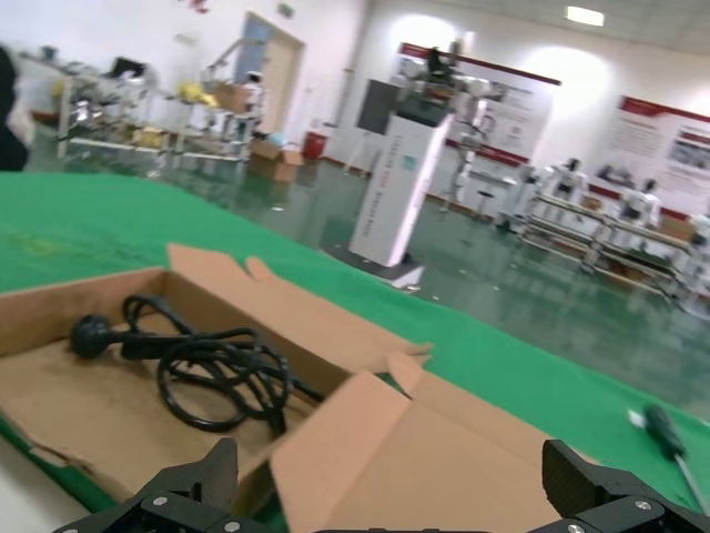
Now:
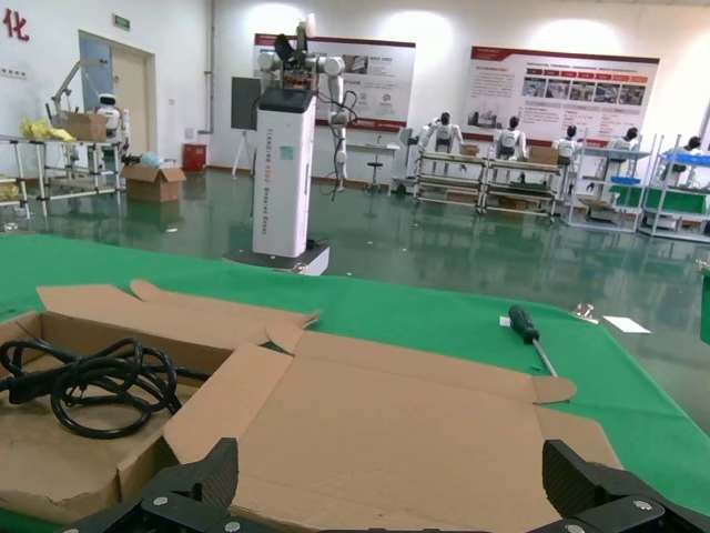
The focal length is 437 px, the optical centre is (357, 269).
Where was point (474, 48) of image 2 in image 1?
[626, 98]
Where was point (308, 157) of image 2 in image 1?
[428, 172]
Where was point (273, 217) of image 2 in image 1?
[377, 222]
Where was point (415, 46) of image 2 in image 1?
[560, 84]
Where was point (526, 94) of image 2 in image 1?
[671, 159]
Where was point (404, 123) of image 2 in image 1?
[526, 160]
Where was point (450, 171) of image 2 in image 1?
[564, 220]
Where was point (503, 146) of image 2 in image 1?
[629, 207]
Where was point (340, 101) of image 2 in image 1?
[474, 124]
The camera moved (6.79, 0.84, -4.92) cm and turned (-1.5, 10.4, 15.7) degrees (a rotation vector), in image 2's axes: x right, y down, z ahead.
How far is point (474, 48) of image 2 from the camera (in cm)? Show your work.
Match in image 1: (626, 98)
Lens distortion: small
Corrected for the turn = (626, 98) rotated by (1.5, -10.4, -15.7) degrees = (478, 47)
Parallax in x = 478 - 474 = 4 px, too small to triangulate
Estimated depth: about 617.7 cm
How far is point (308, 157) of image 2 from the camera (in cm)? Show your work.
Match in image 1: (428, 172)
Lens distortion: small
Corrected for the turn = (428, 172) rotated by (1.5, -10.4, -15.7) degrees = (319, 156)
Parallax in x = 319 - 308 = 11 px
Pixels from centre = 319 - 357 = -38 px
Depth = (focal length * move right - pixels from centre * move ahead) / parallax = (437 * 6.79 - (-38) * (-4.92)) / 11 = (2967.23 - 186.96) / 11 = 2780.27 / 11 = 252.8 cm
